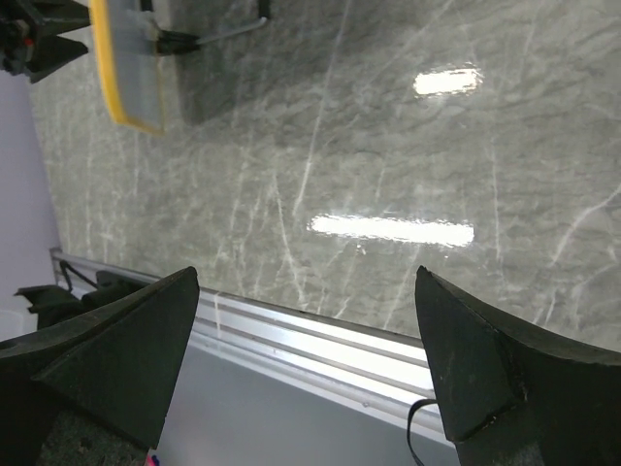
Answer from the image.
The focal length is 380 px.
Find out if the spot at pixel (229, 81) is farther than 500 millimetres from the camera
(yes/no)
No
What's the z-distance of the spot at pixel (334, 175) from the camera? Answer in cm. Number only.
34.8
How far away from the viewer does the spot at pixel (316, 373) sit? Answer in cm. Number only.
41.4
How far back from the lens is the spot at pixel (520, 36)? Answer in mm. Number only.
245
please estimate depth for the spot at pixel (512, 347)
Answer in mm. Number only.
76
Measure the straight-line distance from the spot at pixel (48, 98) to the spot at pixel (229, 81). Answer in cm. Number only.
45.2
